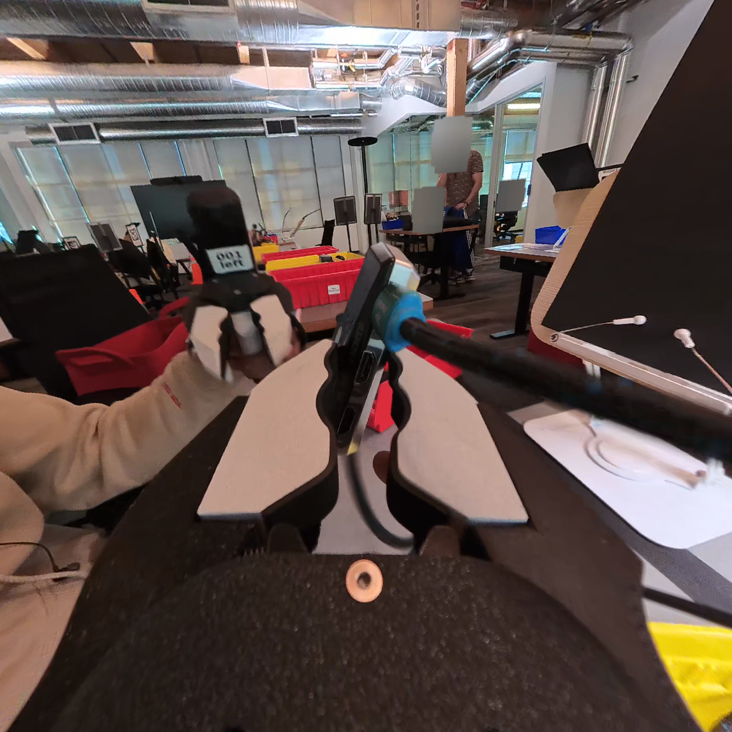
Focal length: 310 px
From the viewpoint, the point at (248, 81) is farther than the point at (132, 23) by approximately 1.95 meters.
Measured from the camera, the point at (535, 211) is 4.65 meters away.
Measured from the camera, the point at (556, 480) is 0.07 meters away.
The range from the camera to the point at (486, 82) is 4.34 meters.
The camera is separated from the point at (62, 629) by 0.29 meters.
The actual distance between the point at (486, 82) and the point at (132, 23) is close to 4.22 meters.
